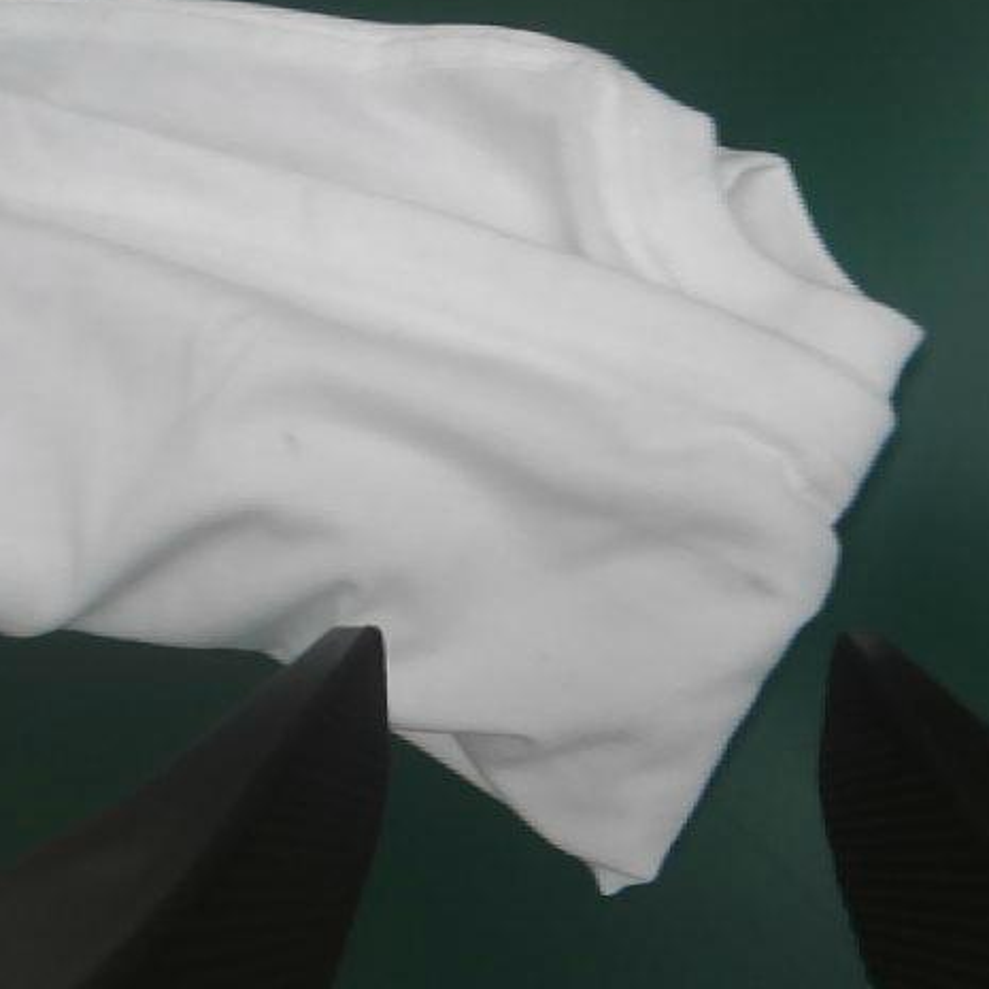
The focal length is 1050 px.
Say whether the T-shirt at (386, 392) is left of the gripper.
Yes

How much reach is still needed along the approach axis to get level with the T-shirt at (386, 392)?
About 13.1 cm

